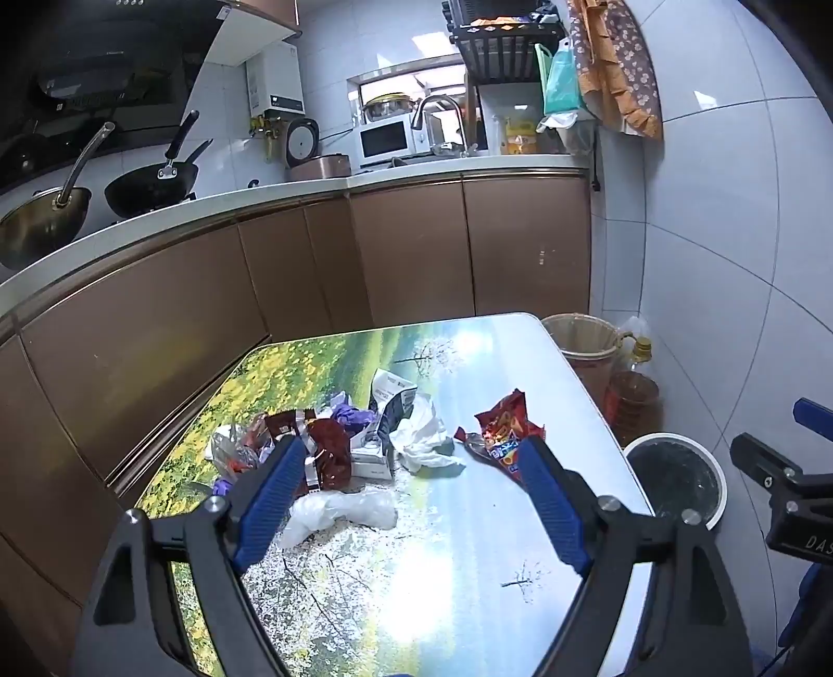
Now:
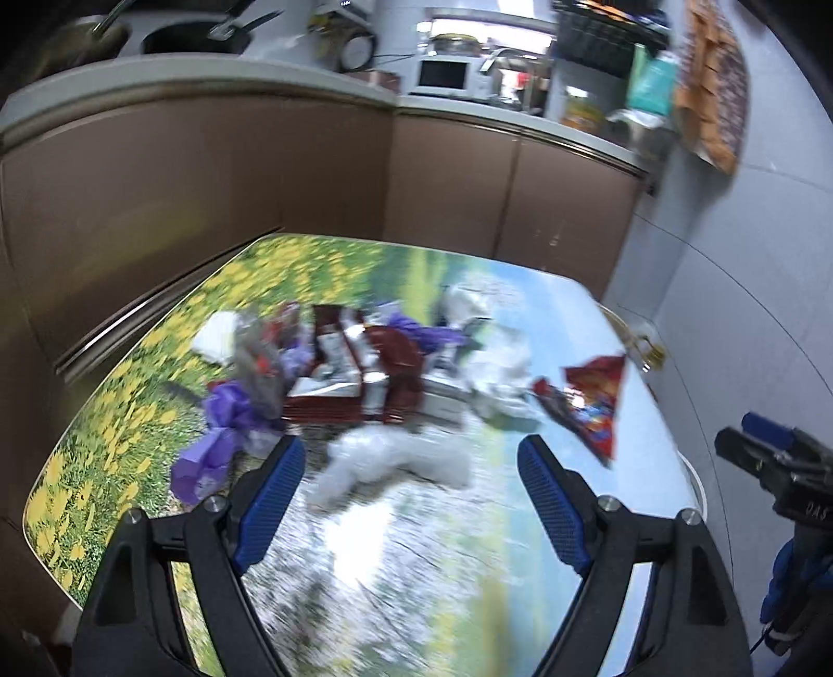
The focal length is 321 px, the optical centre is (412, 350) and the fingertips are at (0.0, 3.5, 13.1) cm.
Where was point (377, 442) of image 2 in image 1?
[318, 503]
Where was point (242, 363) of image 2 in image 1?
[219, 466]
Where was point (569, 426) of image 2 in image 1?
[491, 463]
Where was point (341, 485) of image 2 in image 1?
[298, 534]
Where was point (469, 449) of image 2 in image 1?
[395, 499]
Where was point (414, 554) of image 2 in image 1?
[351, 577]
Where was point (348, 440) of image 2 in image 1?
[297, 504]
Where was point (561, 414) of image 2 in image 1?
[481, 454]
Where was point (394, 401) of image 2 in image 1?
[327, 473]
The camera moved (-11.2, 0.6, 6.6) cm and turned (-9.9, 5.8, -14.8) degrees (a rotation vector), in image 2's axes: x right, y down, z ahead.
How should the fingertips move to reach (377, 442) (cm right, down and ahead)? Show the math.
Match in image 1: (318, 503)
Lens distortion: too large to triangulate
Estimated depth: about 18.3 cm
Right of the camera: about -2.0 cm
Down from the camera: about 5.4 cm
From the fingertips = (right, down, depth) - fingertips = (-2.0, 5.4, 18.3) - (0.0, 3.5, 13.1) = (-2.0, 1.9, 5.2) cm
Is that point where the fingertips would close? no
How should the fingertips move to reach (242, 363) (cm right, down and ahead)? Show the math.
Match in image 1: (219, 466)
Lens distortion: too large to triangulate
Estimated depth: about 14.9 cm
Right of the camera: about -8.8 cm
Down from the camera: about 0.7 cm
From the fingertips = (right, down, depth) - fingertips = (-8.8, 0.7, 14.9) - (0.0, 3.5, 13.1) = (-8.8, -2.8, 1.8) cm
Is that point where the fingertips would close? no
